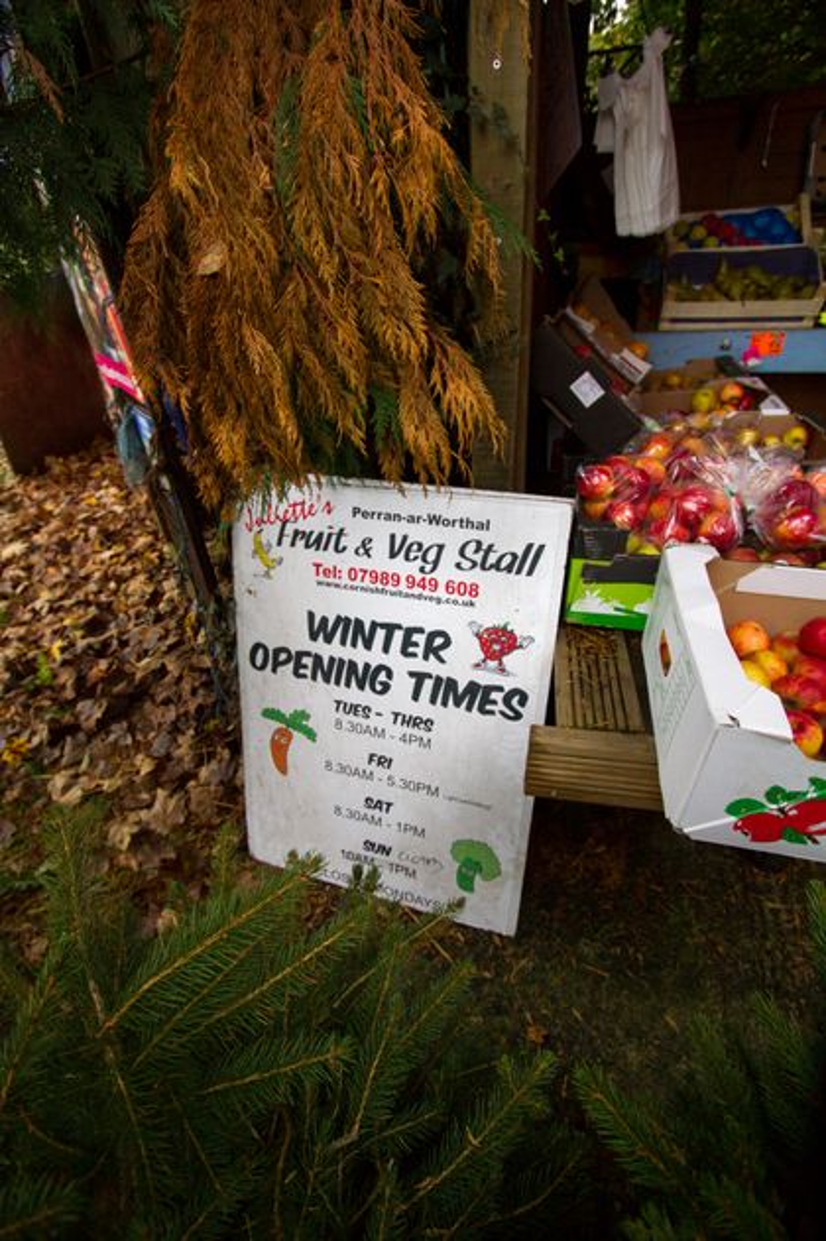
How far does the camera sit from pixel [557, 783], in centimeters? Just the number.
106.1
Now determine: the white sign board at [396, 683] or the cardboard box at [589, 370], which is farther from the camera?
cardboard box
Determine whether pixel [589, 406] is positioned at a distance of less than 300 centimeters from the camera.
yes
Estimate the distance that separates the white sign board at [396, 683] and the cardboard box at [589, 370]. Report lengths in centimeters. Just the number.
86.2
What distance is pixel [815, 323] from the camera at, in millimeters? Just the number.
2263
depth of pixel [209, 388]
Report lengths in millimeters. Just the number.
1000
